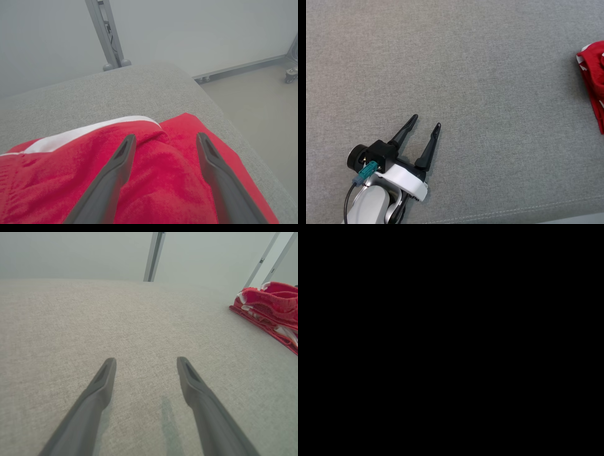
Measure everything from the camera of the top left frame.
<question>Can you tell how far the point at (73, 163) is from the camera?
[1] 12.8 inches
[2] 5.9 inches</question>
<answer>2</answer>
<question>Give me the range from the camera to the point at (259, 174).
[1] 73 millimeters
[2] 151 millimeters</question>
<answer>2</answer>
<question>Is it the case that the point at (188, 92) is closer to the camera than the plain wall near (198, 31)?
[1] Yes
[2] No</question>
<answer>1</answer>
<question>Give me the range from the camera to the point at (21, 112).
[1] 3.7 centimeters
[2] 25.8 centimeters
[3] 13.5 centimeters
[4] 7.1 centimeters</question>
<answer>2</answer>
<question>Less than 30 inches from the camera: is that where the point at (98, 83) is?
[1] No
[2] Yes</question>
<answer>2</answer>
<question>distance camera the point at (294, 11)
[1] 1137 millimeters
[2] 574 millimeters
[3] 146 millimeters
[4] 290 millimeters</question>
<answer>2</answer>
